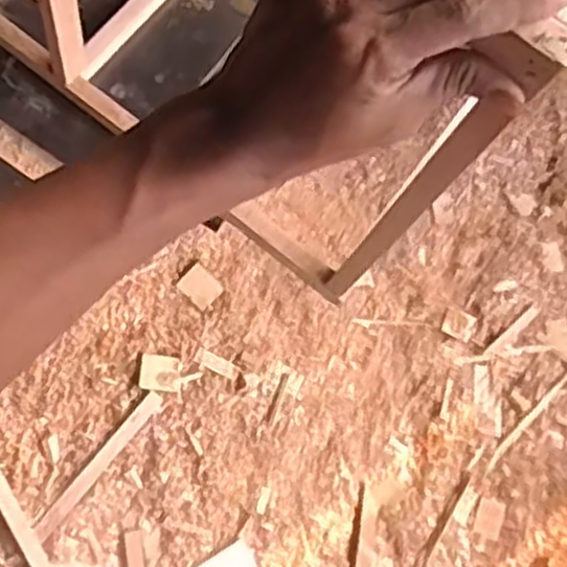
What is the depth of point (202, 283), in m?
1.38
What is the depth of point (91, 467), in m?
1.27
